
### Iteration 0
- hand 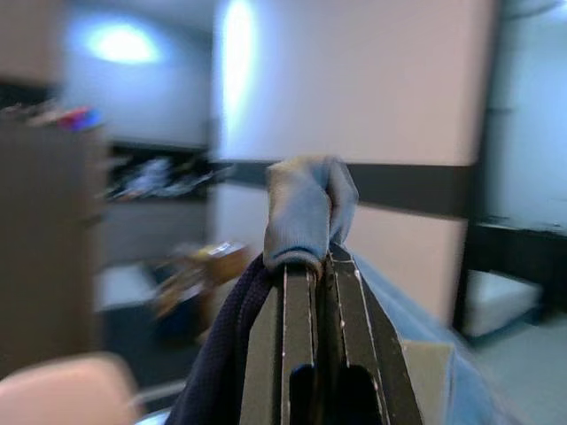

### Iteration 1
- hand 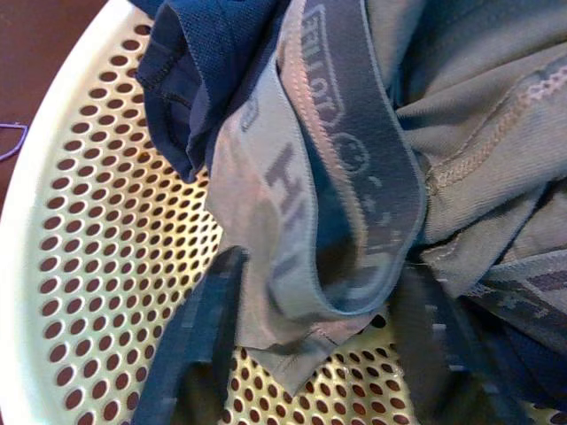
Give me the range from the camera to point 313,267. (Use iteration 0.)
Its depth is about 92 millimeters.
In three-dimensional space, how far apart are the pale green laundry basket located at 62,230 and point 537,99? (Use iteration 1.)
Estimated: 202 millimeters.
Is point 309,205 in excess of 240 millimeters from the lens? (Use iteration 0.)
no
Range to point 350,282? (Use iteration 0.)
Its depth is about 85 millimeters.
